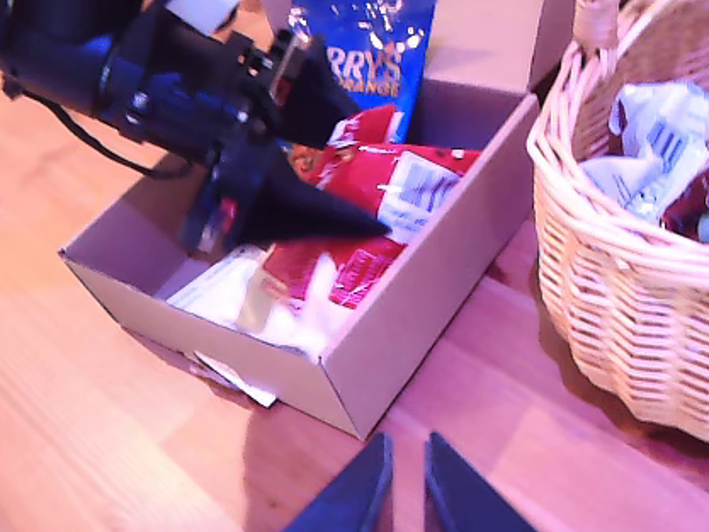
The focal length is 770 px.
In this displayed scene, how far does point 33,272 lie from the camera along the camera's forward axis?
1.816ft

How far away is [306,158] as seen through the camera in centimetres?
45.7

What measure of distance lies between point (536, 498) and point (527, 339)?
0.289 ft

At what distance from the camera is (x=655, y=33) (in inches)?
13.94

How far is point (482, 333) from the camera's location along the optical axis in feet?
1.31

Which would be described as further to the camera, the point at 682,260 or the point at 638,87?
the point at 638,87

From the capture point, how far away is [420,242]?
0.35 meters

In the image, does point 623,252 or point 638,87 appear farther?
point 638,87

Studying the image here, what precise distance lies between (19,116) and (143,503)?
1.507 feet

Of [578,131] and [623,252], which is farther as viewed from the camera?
[578,131]

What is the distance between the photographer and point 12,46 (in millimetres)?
330

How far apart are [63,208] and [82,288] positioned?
0.10 metres

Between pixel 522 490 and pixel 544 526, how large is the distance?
0.02 meters

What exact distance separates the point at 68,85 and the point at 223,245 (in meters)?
0.09

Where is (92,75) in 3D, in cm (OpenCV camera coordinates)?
(-10.7, -7.8, 32.8)

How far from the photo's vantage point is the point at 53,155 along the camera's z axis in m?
0.66

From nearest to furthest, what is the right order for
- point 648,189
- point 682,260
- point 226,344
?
point 682,260 → point 648,189 → point 226,344

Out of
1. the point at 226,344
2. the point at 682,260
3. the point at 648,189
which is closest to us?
the point at 682,260

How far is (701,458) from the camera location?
32.0cm

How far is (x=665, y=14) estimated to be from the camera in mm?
350

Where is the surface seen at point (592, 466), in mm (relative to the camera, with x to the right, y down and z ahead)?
(105, 89, 333)

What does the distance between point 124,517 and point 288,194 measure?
18.1 cm

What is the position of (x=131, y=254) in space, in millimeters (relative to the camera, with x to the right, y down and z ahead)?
(-132, -7, 465)
